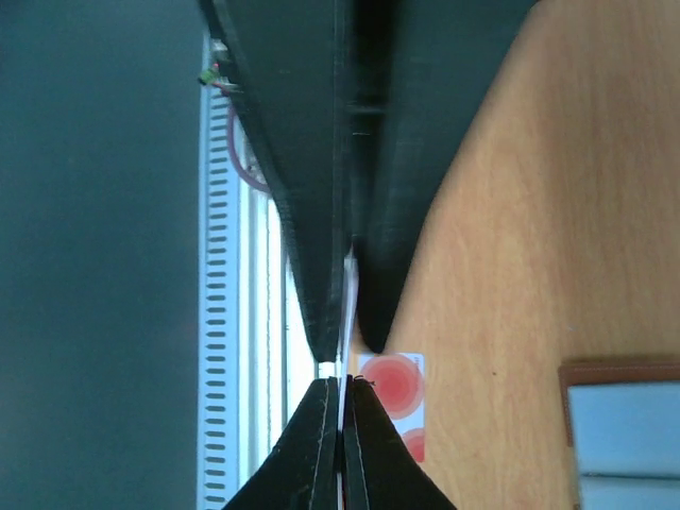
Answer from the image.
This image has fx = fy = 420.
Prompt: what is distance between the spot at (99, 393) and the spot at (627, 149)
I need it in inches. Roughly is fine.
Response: around 20 in

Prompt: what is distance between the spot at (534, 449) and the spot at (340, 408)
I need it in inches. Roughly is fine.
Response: around 12 in

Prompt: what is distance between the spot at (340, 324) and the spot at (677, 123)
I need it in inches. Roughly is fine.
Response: around 14 in

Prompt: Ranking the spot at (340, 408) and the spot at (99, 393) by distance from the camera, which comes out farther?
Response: the spot at (99, 393)

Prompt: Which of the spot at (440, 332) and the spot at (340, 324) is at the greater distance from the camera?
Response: the spot at (440, 332)

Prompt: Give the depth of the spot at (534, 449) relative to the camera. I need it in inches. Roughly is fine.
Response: around 12 in

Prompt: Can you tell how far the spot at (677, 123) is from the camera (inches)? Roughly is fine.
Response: around 12 in

